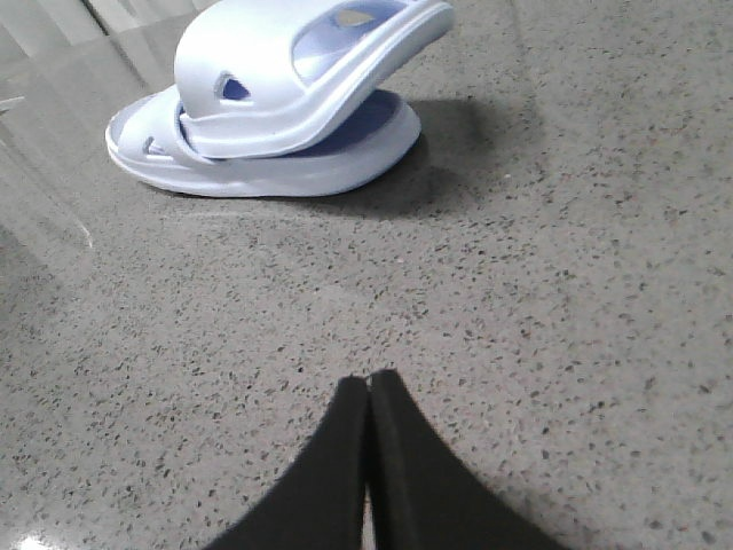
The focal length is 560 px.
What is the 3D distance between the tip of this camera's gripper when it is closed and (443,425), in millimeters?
67

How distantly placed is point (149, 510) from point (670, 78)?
0.932 feet

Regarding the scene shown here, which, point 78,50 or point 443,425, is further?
point 78,50

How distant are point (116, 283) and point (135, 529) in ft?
0.538

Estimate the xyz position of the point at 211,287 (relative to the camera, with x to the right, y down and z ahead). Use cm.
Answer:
(-8.0, 1.2, 28.3)

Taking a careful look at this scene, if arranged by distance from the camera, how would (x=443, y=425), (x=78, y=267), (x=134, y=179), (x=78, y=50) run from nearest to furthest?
(x=443, y=425) → (x=78, y=267) → (x=134, y=179) → (x=78, y=50)

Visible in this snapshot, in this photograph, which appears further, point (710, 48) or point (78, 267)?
point (78, 267)

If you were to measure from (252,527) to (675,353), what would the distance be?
0.144m

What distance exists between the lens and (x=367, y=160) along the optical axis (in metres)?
0.275

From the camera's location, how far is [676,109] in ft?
0.805

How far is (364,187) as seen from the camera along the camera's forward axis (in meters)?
0.295

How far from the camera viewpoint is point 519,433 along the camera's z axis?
16.6cm

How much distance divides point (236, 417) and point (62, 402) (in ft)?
0.340

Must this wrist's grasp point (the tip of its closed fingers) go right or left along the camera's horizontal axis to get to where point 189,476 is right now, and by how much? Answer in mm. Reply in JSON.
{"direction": "left", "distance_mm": 66}

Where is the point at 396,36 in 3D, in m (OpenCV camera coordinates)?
(0.009, -0.082, 0.204)

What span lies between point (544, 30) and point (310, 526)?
1.148 ft

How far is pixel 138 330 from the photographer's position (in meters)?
0.279

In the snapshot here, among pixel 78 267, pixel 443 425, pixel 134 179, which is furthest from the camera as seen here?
pixel 134 179

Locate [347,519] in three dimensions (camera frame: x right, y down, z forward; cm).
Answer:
(-0.3, 3.0, 6.6)

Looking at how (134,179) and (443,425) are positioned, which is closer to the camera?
(443,425)

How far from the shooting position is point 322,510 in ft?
0.225

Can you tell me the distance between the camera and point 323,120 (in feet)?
0.725

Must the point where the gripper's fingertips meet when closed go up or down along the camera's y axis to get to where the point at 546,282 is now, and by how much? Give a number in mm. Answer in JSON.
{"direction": "up", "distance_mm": 25}

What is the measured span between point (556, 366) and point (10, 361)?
0.928ft

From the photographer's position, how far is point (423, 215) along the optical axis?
0.259m

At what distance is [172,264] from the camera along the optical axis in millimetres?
314

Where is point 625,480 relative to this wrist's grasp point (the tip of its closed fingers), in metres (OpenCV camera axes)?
(0.065, 0.024, 0.029)
